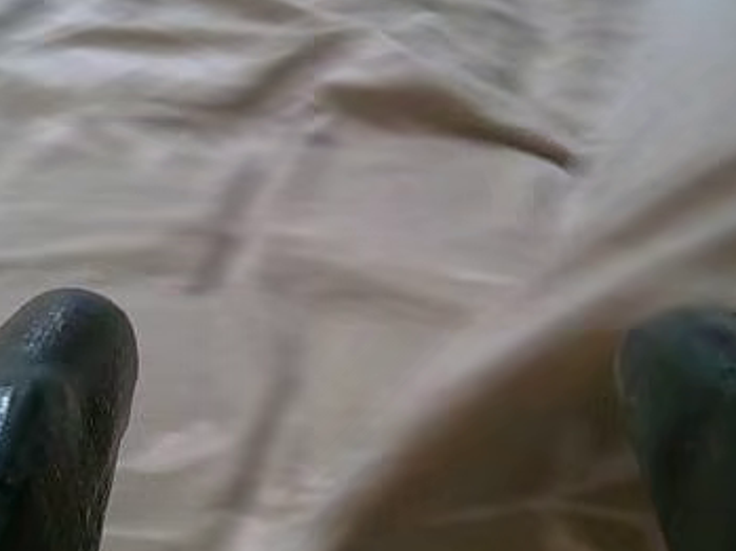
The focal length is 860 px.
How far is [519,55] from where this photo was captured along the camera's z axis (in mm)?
494

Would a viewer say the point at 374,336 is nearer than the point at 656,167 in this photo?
No

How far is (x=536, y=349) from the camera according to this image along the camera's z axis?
0.723 ft

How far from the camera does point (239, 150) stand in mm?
407

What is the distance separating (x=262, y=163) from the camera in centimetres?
40.3

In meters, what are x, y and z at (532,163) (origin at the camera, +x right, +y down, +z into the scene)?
(0.078, -0.054, 0.416)

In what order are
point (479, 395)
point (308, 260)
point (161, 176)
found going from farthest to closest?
point (161, 176) → point (308, 260) → point (479, 395)

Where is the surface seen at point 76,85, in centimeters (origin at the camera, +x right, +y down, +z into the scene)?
(-15.2, -9.9, 43.1)

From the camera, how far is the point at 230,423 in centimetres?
30.5

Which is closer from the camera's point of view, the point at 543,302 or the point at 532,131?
the point at 543,302

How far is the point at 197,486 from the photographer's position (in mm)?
287

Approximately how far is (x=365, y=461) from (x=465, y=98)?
25.7 centimetres

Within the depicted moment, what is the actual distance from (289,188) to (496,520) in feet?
0.658

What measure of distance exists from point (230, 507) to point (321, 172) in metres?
0.176

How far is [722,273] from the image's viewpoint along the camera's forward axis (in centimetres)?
21.0

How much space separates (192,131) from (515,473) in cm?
25.3

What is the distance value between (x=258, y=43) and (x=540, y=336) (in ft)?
0.989

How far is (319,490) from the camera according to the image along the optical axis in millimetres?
289

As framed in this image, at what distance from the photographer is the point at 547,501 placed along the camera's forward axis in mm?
241

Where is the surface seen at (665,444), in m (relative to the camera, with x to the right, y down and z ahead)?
(0.032, 0.019, 0.094)

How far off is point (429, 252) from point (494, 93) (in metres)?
0.127

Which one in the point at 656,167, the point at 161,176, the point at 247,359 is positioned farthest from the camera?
the point at 161,176

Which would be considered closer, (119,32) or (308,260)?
(308,260)
